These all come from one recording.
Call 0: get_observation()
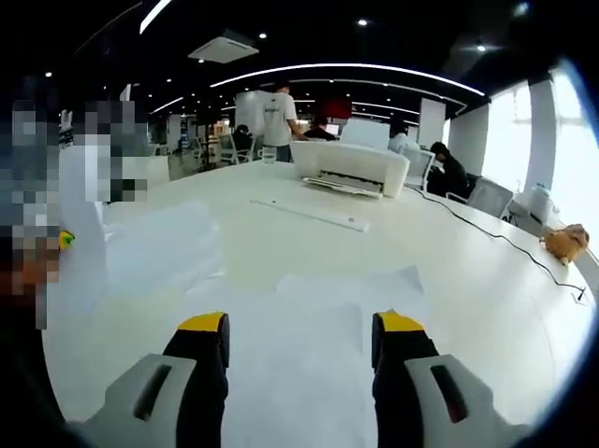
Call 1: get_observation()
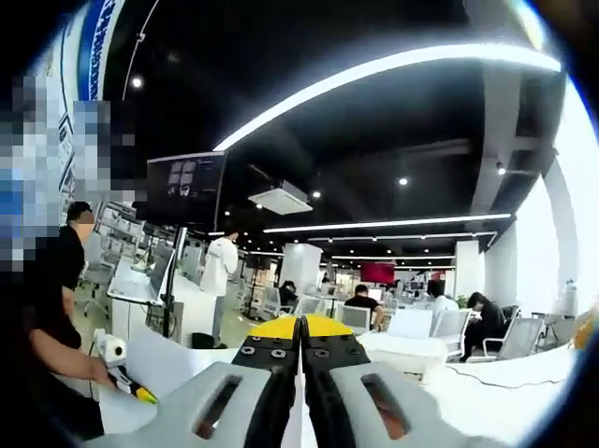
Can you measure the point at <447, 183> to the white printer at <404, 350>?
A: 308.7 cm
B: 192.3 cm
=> A
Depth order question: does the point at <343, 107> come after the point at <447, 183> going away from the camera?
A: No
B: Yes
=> A
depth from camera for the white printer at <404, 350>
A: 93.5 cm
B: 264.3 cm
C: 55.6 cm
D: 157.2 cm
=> C
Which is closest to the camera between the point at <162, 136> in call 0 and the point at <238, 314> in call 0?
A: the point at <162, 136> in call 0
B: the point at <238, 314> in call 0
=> B
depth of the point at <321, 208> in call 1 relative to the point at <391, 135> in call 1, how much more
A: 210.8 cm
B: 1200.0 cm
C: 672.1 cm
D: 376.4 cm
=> A
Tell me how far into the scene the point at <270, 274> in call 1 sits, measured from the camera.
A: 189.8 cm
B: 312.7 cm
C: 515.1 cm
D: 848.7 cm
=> C
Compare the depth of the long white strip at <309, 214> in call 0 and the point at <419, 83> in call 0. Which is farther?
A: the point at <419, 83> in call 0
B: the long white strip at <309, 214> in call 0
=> A
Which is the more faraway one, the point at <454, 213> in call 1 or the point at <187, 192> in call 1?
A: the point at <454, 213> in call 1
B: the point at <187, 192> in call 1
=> A
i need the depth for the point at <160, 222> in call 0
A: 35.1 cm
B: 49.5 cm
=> A
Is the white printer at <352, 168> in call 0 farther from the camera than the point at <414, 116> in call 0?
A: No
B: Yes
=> A
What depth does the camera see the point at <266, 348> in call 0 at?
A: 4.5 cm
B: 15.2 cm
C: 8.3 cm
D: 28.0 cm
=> B
